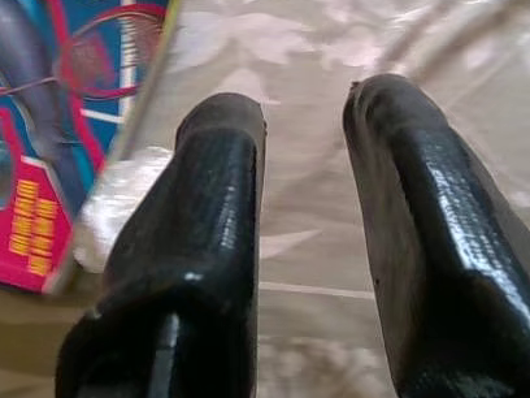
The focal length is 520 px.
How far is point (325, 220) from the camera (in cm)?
24.1
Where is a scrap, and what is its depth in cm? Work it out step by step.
Position in the image: (121, 202)
Endpoints: (78, 259), (148, 147)
Size in pixels = sqrt((148 - 78)**2 + (259 - 147)**2) = 132 px
True size ~ 5.6 cm
Depth = focal length * true size / size in pixels = 520 * 5.6 / 132 = 22.1 cm
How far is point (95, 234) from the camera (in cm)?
20.7
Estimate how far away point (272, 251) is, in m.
0.23
